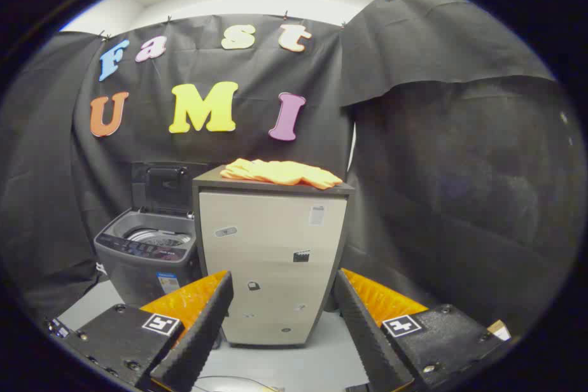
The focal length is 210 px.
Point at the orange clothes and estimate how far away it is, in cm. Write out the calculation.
Location: (280, 172)
Edges: (225, 166), (340, 179)
Span in the image = √((340 − 225)² + (179 − 166)²) = 116 px
True span ≈ 30.2 cm
Distance from the camera = focal length × true span / span in the image = 210 × 30.2 / 116 = 54.7 cm
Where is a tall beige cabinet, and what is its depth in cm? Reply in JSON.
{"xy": [271, 261], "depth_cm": 50.2}
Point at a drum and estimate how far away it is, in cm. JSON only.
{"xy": [159, 237], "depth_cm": 65.9}
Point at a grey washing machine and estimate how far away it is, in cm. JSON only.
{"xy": [147, 258], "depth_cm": 42.6}
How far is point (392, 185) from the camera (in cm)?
74.7
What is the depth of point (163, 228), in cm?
69.6
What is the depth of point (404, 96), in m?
0.581
